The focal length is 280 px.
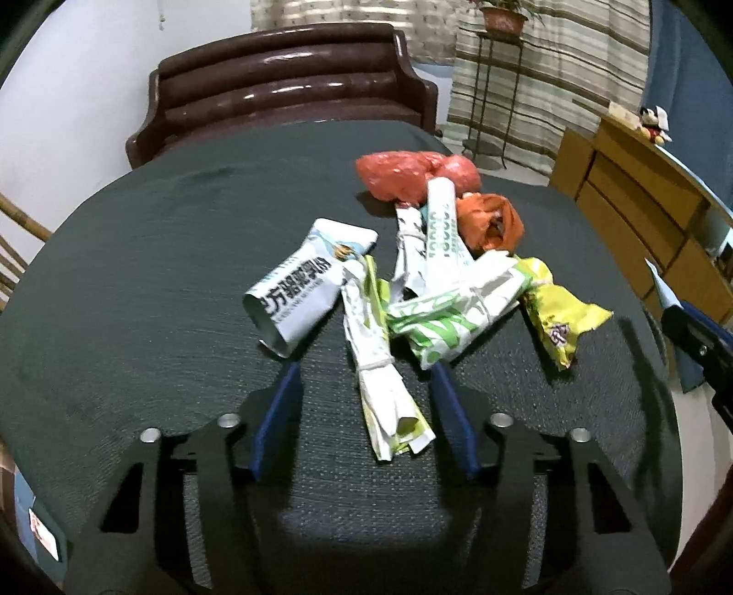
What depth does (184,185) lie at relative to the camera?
0.265m

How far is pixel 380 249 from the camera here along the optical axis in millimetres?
184

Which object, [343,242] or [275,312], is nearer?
[275,312]

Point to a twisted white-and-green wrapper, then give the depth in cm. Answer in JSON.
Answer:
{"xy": [381, 361], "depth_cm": 11.5}

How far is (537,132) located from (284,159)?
6.575 ft

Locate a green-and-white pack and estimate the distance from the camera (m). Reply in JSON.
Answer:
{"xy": [453, 311], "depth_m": 0.124}

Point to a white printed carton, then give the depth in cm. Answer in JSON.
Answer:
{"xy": [305, 288], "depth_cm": 13.3}

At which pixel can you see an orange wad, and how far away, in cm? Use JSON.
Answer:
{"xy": [493, 221], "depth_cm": 15.7}

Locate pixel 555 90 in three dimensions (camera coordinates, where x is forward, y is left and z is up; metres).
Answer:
(1.168, -1.234, 1.347)

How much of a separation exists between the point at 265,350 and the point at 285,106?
195.8 centimetres

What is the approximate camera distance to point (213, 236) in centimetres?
19.7

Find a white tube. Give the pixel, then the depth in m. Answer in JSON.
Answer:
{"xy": [441, 228], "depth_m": 0.164}

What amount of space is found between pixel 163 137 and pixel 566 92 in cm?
263.2

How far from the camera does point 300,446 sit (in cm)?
10.4

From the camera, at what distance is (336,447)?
104 mm

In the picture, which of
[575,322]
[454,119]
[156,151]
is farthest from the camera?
[454,119]

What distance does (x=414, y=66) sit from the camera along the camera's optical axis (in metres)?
1.620

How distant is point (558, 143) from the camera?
143.1 centimetres

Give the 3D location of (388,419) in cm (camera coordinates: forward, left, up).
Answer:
(10.0, -0.8, -4.7)

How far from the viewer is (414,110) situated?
4.778 feet

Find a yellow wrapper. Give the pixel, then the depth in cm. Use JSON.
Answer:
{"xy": [557, 319], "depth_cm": 11.6}

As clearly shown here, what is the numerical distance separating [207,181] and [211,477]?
12.19 inches
